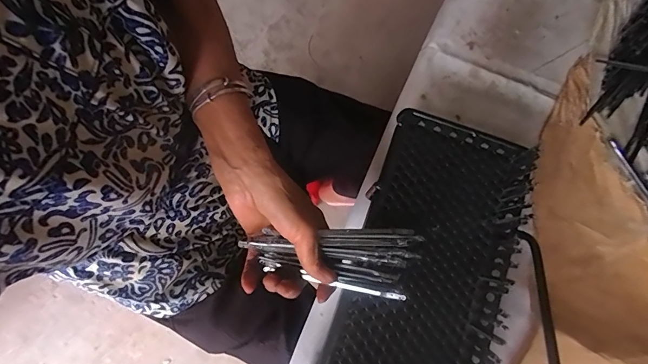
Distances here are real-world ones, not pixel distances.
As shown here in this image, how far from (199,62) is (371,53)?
36.03 inches

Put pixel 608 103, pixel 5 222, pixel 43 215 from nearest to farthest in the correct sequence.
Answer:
pixel 5 222, pixel 43 215, pixel 608 103

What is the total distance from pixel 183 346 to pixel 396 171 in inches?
35.36

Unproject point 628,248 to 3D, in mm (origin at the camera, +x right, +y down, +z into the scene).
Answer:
(376, 82, 478)

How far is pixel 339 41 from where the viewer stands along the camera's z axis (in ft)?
3.941

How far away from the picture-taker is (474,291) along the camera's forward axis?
1.240ft

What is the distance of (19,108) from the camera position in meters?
0.204

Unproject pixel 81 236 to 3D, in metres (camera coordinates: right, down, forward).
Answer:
(-0.181, 0.041, 0.288)

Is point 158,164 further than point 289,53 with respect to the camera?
No

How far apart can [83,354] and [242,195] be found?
98.6 centimetres

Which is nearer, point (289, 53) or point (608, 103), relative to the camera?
point (608, 103)

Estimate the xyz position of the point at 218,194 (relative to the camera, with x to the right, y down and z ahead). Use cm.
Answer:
(-12.0, 1.4, 44.2)

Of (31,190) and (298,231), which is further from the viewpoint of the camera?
(298,231)

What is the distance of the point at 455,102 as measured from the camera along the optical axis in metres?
0.517

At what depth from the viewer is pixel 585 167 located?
1.645ft

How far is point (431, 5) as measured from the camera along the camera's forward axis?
1117mm

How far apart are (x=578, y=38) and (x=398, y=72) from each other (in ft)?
2.063

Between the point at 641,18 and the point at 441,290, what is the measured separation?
46.4 centimetres

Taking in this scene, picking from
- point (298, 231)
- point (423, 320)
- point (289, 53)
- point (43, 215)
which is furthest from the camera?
point (289, 53)

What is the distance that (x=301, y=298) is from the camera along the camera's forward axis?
0.542m

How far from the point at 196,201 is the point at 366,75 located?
86.3 centimetres

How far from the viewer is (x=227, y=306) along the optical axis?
1.636 ft

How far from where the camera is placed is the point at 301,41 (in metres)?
1.202
